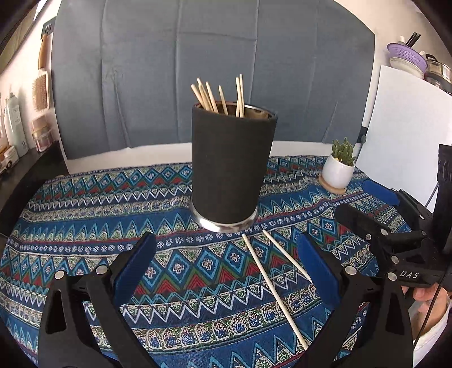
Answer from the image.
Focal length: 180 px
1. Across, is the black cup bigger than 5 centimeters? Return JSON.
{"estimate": true}
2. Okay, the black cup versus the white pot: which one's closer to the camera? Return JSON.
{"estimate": "black cup"}
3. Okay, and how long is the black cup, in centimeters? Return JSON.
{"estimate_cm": 19.3}
